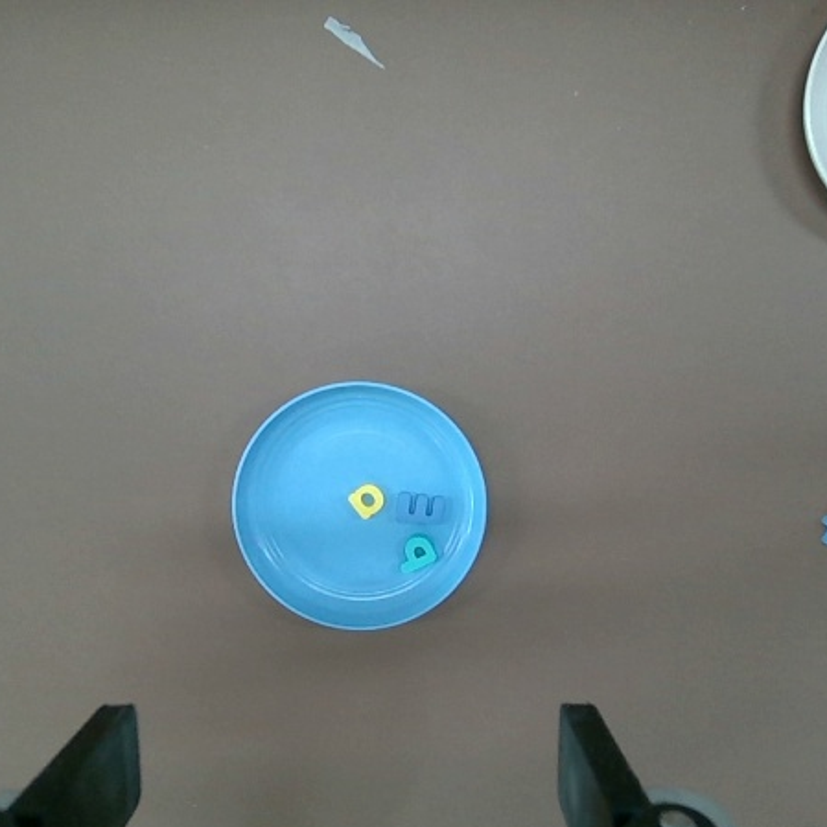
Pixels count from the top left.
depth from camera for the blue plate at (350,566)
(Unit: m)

0.578 meters

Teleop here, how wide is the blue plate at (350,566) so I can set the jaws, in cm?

19.5 centimeters

